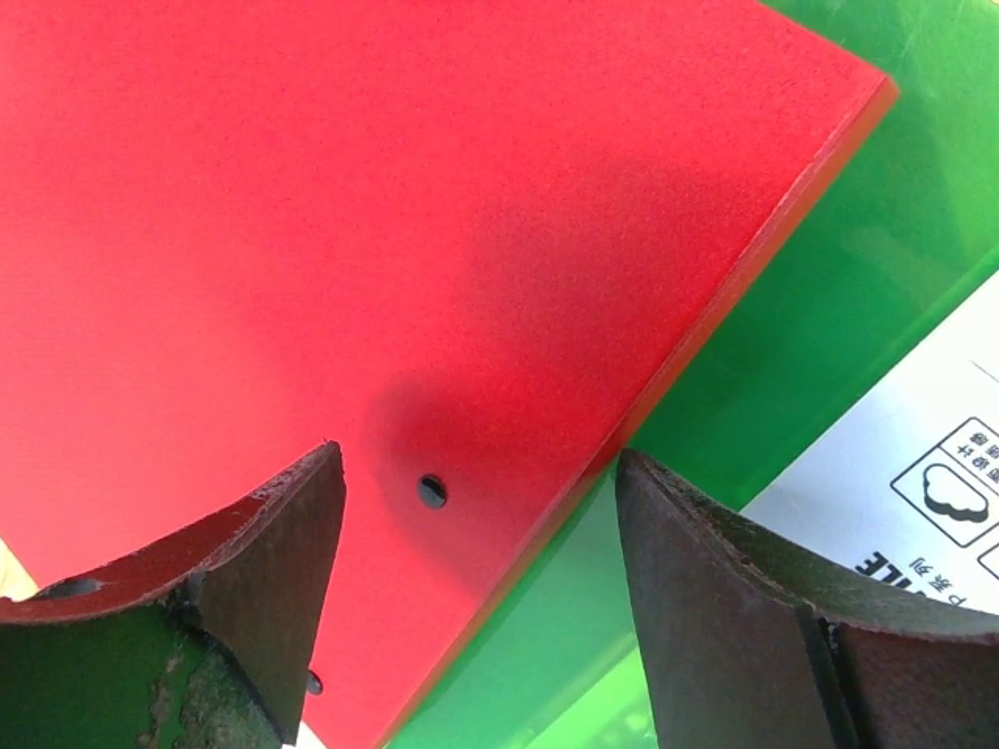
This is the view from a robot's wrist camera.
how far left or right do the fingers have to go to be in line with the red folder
left by 1.9 cm

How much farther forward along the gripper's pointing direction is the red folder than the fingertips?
3.5 cm

